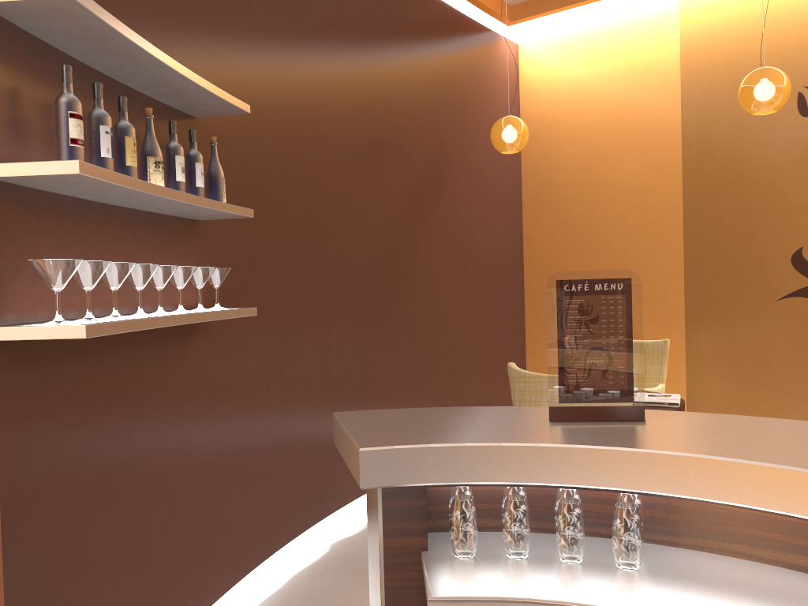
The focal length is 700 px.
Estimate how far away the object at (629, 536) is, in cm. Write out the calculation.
Edge pixels: (627, 493), (627, 570)
Real size ~ 17.7 cm
Size in pixels = 570 - 493 = 77 px
Distance from the camera = focal length * real size / size in pixels = 700 * 17.7 / 77 = 160.9 cm
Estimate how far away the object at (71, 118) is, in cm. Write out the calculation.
Edge pixels: (66, 64), (70, 159)
Real size ~ 26.6 cm
Size in pixels = sqrt((70 - 66)**2 + (159 - 64)**2) = 95 px
Distance from the camera = focal length * real size / size in pixels = 700 * 26.6 / 95 = 196.0 cm
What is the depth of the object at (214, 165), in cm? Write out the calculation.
Edge pixels: (215, 136), (215, 200)
Real size ~ 26.9 cm
Size in pixels = 200 - 136 = 64 px
Distance from the camera = focal length * real size / size in pixels = 700 * 26.9 / 64 = 294.2 cm
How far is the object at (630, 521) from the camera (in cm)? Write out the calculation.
Edge pixels: (629, 493), (626, 539)
Real size ~ 11.3 cm
Size in pixels = sqrt((629 - 626)**2 + (539 - 493)**2) = 46 px
Distance from the camera = focal length * real size / size in pixels = 700 * 11.3 / 46 = 172.0 cm
